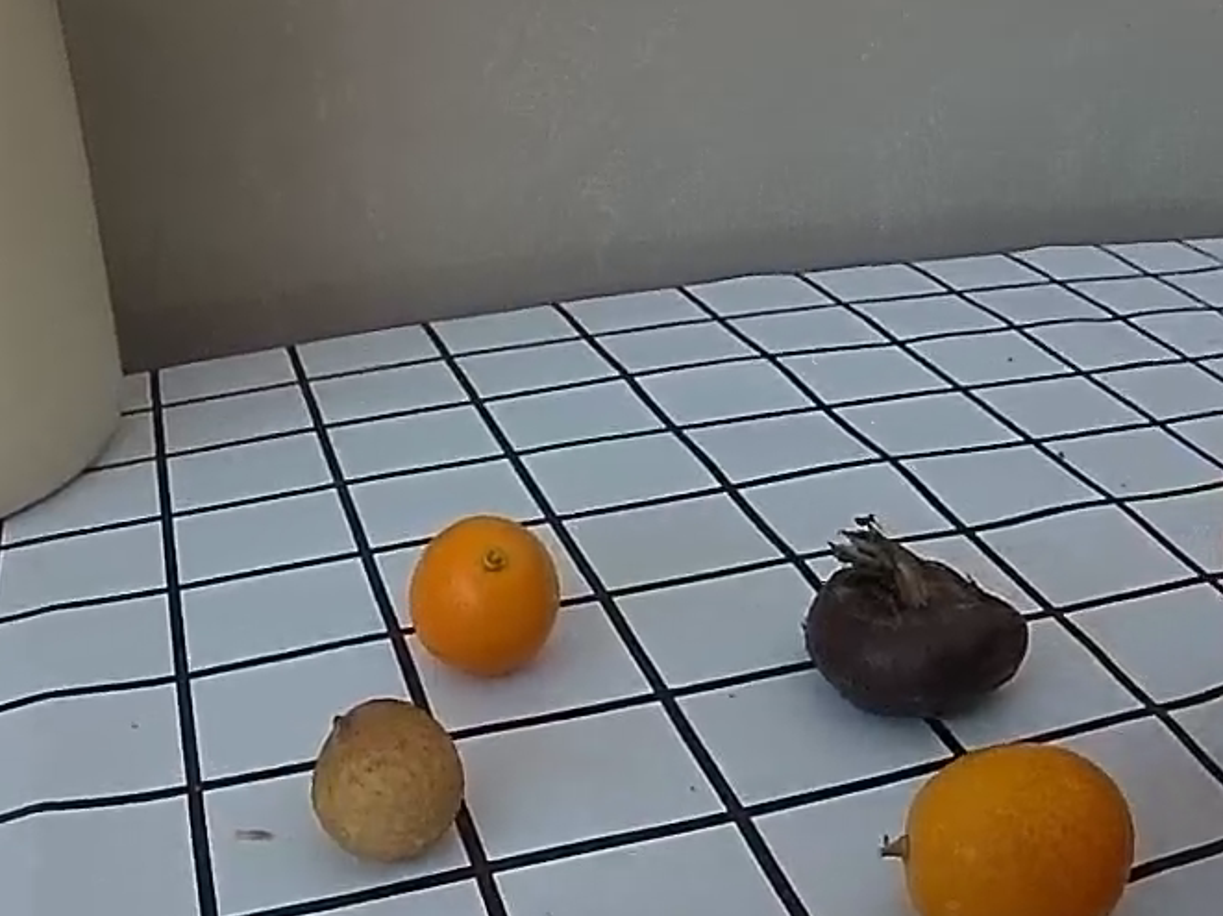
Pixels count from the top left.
Operator: the move from the small orange at (483, 594) to the brown fruit at (391, 787) in camera left/right, up/down, forward/back? In meters, please. Roughly is fine.
Robot: Left 0.02 m, down 0.03 m and back 0.04 m.
Operator: Would a finger opening of 0.06 m be wide enough for the brown fruit at (391, 787)?
Robot: Yes.
Operator: Considering the gripper fingers open to 0.063 m, is the small orange at (483, 594) too wide to fit between them?
Robot: No.
